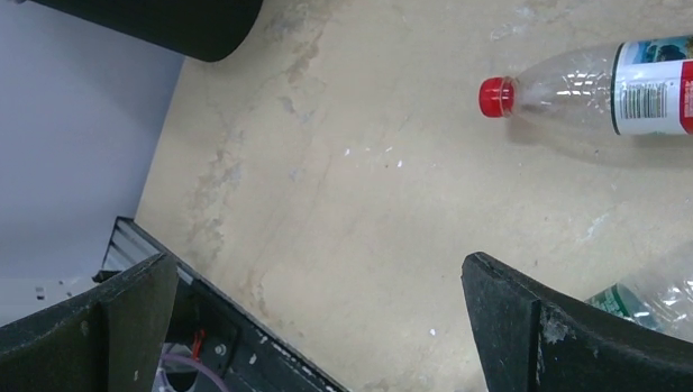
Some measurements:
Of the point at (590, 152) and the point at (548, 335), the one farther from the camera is the point at (590, 152).
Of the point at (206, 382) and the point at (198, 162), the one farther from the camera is the point at (198, 162).
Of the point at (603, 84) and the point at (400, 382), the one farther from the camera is the point at (400, 382).
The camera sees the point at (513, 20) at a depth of 44.1 centimeters.
